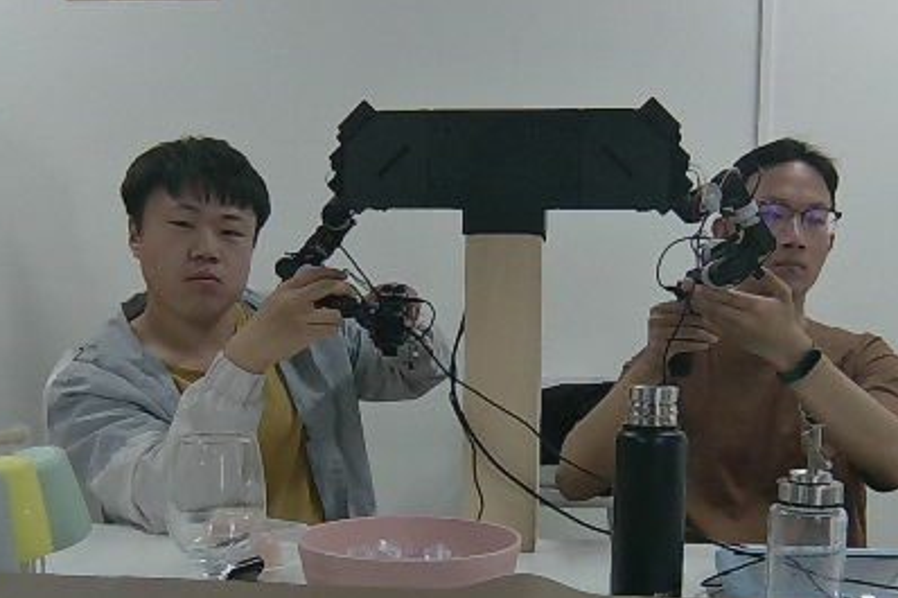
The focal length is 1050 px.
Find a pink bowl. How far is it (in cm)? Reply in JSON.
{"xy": [452, 533], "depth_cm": 98.9}
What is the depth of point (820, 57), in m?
2.47
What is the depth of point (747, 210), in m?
1.31
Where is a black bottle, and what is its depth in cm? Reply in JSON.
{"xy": [646, 517], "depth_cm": 100.6}
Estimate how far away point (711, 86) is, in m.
2.48
